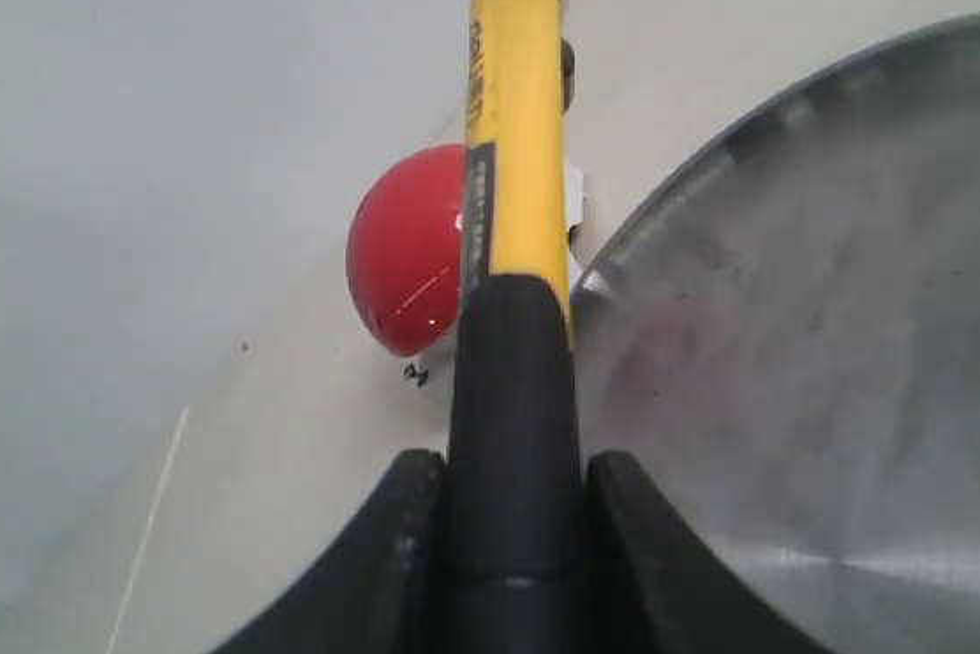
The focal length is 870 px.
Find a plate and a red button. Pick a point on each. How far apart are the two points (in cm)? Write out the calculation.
Plate: pixel (866, 325), depth: about 21.6 cm
Red button: pixel (404, 252), depth: about 32.6 cm
Offset across the image: about 12.9 cm
Depth offset = 32.6 - 21.6 = 11.0 cm
Distance = sqrt(offset across the image^2 + depth offset^2) = sqrt(12.9^2 + 11.0^2) = 17.0 cm
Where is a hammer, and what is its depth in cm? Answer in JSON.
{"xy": [517, 147], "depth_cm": 12.7}
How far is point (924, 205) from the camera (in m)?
0.214
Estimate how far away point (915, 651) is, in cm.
17.3
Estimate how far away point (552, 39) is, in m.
0.141
